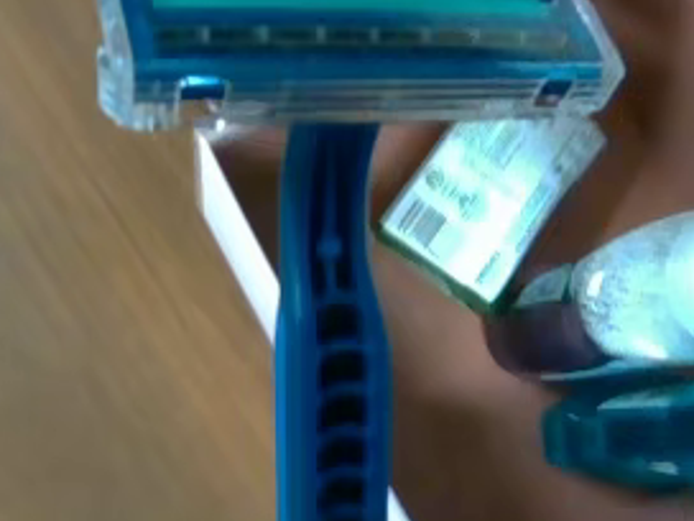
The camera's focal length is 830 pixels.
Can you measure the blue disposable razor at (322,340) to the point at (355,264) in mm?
8 mm
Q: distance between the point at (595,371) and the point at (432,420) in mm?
78 mm
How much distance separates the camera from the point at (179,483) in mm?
314 mm
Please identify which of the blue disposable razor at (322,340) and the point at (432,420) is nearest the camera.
the blue disposable razor at (322,340)
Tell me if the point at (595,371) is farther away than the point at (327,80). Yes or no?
yes
